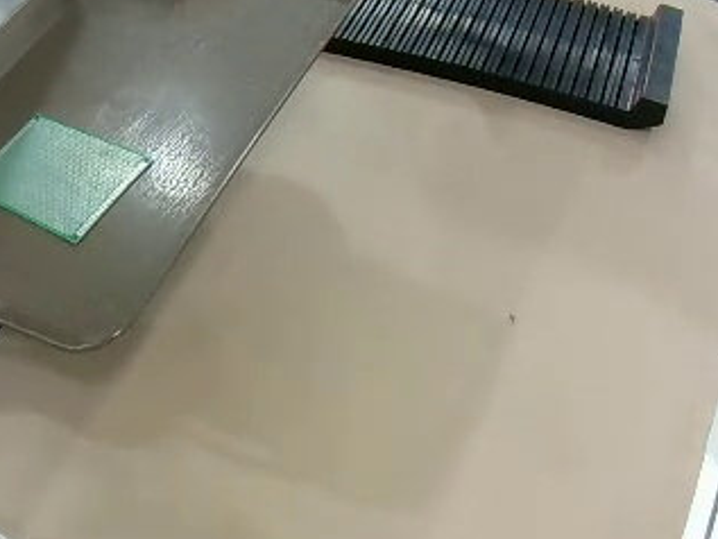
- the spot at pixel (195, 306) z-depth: 0.682 m
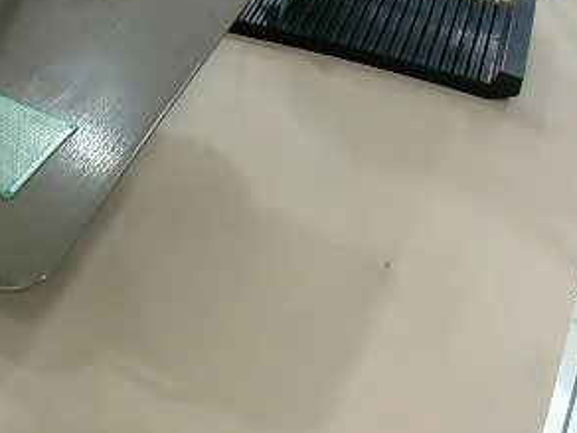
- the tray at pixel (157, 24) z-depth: 0.607 m
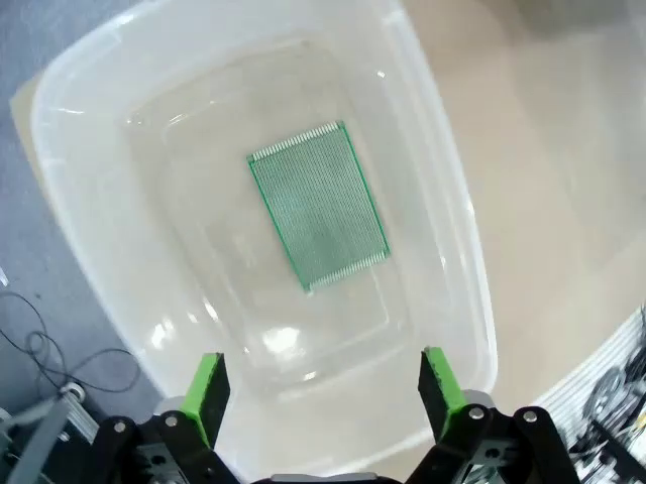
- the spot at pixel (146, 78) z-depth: 0.214 m
